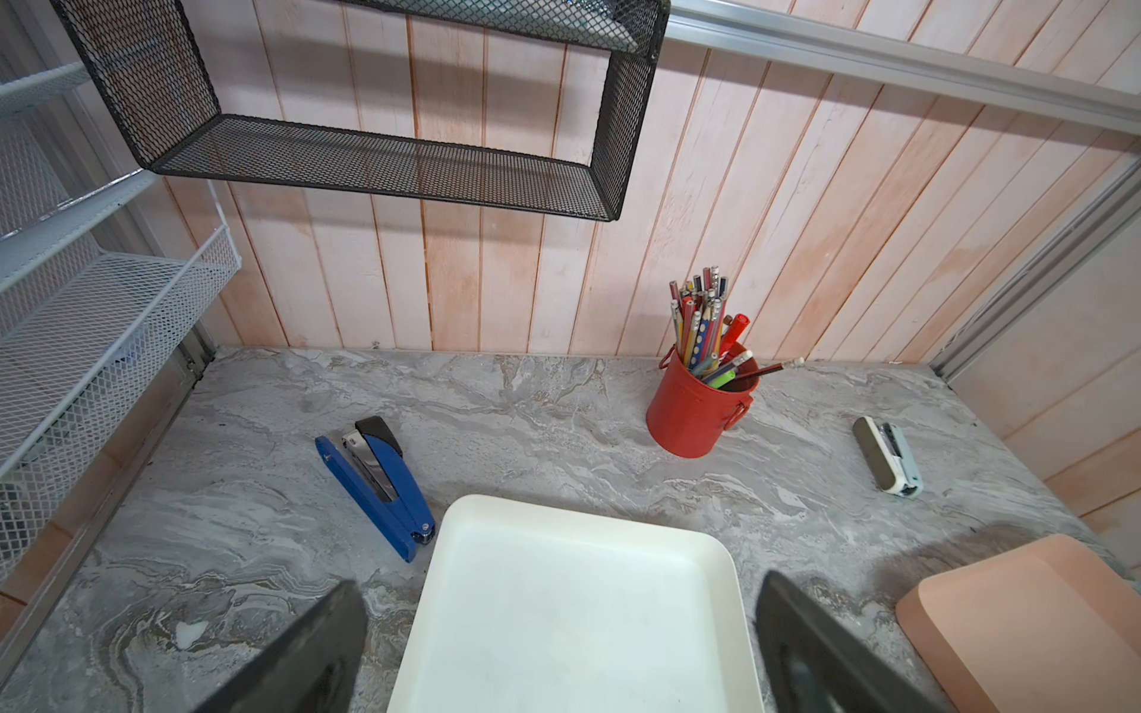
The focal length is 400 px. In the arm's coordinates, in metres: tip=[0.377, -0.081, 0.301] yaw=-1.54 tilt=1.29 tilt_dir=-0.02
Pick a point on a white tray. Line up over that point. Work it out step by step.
White tray: at (576, 612)
Where the gripper would land: below the image
Offset right in the image ≈ 0.055 m
Offset up in the image ≈ 0.081 m
Image right, in the arm's axes = (cos(yaw), sin(yaw)) = (cos(-1.54), sin(-1.54)) = (0.031, -1.000)
Image up, in the arm's axes = (-sin(yaw), cos(yaw)) = (1.000, 0.031)
Move = offset right · image right + offset up · image up = 0.055 · (0.031, -1.000) + 0.081 · (1.000, 0.031) = (0.083, -0.052) m
Target = tip + move = (0.377, -0.081) + (0.083, -0.052) = (0.460, -0.133) m
Distance to move = √(0.083² + (-0.052)²) = 0.098 m
Lined up already (within 0.02 m)? 0.098 ≥ 0.02, so no
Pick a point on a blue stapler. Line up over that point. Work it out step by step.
Blue stapler: at (378, 481)
Where the gripper would land: below the image
Offset right in the image ≈ -0.138 m
Offset up in the image ≈ 0.174 m
Image right, in the arm's axes = (cos(yaw), sin(yaw)) = (cos(-1.54), sin(-1.54)) = (0.031, -1.000)
Image up, in the arm's axes = (-sin(yaw), cos(yaw)) = (1.000, 0.031)
Move = offset right · image right + offset up · image up = -0.138 · (0.031, -1.000) + 0.174 · (1.000, 0.031) = (0.170, 0.143) m
Target = tip + move = (0.377, -0.081) + (0.170, 0.143) = (0.547, 0.062) m
Distance to move = √(0.170² + 0.143²) = 0.222 m
Lined up already (within 0.02 m)? 0.222 ≥ 0.02, so no
